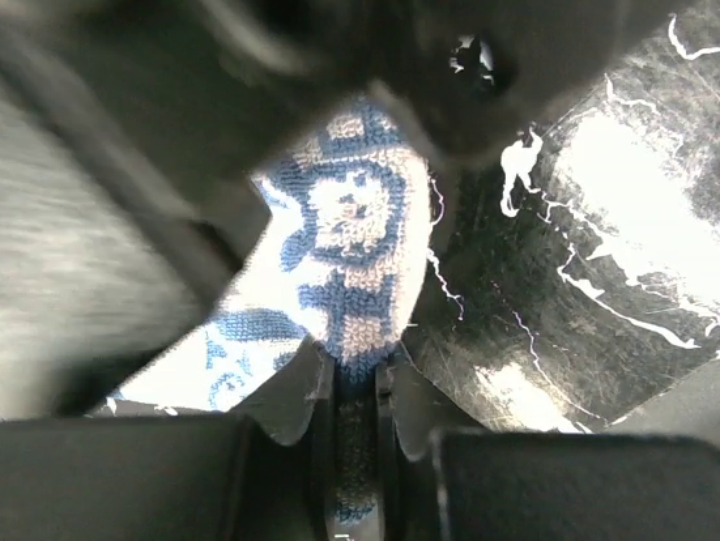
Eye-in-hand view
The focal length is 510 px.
Give me the depth of the spot at (243,299).
1) 21.8cm 2) 15.2cm
2) 15.2cm
How far away does the spot at (571,369) sit from the point where this was shot?
1) 52.0cm 2) 22.9cm 3) 34.5cm 4) 15.2cm
4) 15.2cm
I need the actual distance from the spot at (571,369) to the spot at (657,231), not the on-screen one.
1) 4.7cm 2) 2.7cm 3) 1.5cm 4) 0.9cm
1) 4.7cm
Estimate depth: the spot at (295,237).
1) 44.7cm 2) 22.6cm 3) 11.4cm
3) 11.4cm
I need to know: is the spot at (657,231) over 7.3cm from the camera?
1) No 2) Yes
2) Yes
